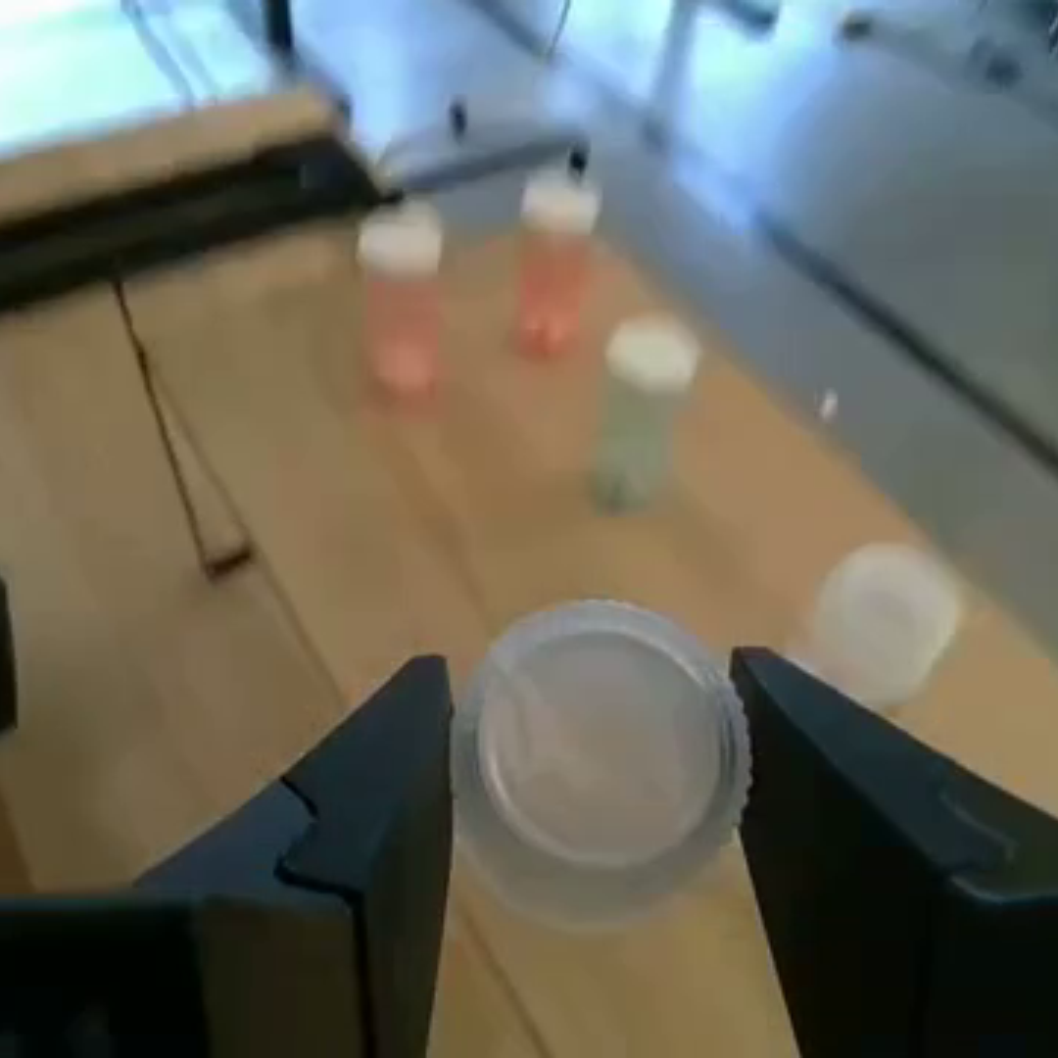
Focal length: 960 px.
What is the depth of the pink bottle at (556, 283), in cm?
34.8
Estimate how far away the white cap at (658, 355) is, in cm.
28.6
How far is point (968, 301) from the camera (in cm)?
200.2
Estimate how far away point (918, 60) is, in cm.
264.9
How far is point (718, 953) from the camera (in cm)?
23.5
